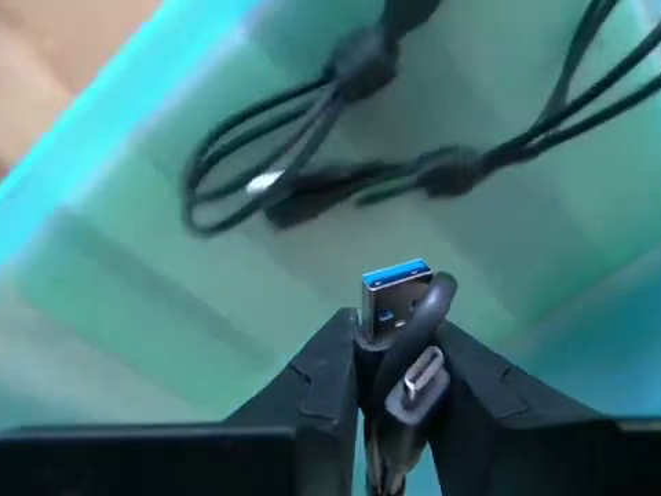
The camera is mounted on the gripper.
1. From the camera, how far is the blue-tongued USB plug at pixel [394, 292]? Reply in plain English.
Its depth is about 8.3 cm.
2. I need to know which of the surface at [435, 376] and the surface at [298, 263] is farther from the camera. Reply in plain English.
My answer is the surface at [298, 263].
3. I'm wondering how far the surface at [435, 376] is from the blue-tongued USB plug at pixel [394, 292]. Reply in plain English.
About 1.7 cm, straight-line.
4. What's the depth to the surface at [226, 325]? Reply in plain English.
Its depth is about 19.9 cm.
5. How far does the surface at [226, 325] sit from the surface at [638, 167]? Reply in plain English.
roughly 18.1 cm
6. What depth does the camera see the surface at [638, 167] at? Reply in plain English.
16.8 cm or so.
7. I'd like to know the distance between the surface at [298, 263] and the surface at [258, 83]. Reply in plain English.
It comes to 7.2 cm.
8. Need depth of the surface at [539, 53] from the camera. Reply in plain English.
About 14.9 cm from the camera.
